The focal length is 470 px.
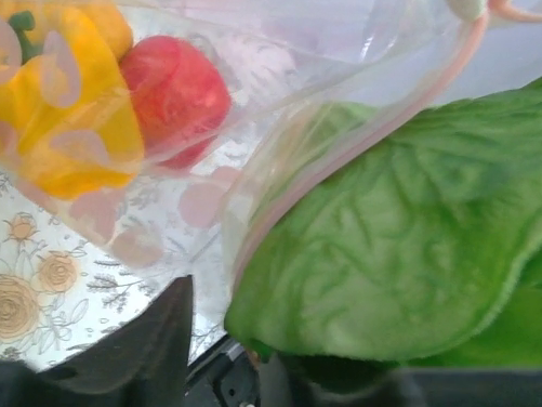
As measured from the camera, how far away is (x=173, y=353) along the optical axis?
0.096 meters

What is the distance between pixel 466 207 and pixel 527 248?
12 mm

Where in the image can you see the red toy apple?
[176, 90]

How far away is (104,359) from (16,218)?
266 millimetres

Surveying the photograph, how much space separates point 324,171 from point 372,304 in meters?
0.031

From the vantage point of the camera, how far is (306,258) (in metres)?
0.091

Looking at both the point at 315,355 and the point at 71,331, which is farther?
the point at 71,331

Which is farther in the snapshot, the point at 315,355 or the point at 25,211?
the point at 25,211

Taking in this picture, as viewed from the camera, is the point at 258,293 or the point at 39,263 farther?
the point at 39,263

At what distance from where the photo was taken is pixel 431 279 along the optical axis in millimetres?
81

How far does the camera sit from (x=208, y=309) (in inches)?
15.84

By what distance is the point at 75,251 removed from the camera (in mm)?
326

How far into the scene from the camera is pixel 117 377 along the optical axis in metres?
0.068

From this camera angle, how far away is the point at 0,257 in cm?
28.4

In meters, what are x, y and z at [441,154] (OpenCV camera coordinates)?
(0.033, -0.009, 0.094)

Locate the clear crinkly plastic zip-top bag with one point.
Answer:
(308,30)

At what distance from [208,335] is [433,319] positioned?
13.46 inches

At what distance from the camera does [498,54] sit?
588 mm

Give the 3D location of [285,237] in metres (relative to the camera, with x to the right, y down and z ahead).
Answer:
(0.003, 0.007, 0.096)
